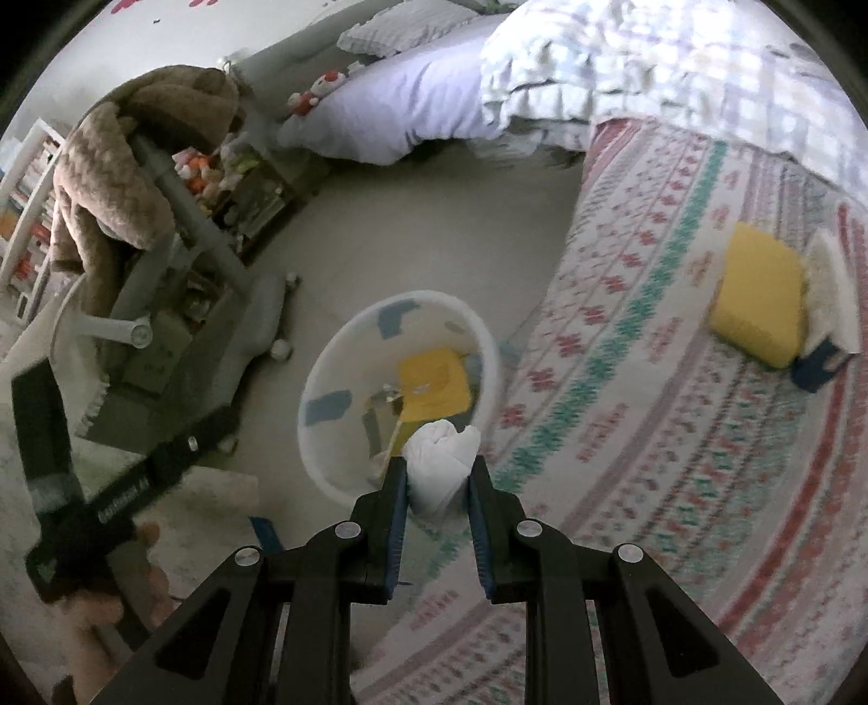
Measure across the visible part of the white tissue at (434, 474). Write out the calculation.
Physical size: about 3.7 cm
Edges: (423, 519), (448, 421)
Apparent size = sqrt((448 - 423)^2 + (519 - 421)^2) = 101 px
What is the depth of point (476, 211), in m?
0.766
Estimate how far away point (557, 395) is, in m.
0.185
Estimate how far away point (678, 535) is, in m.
0.123
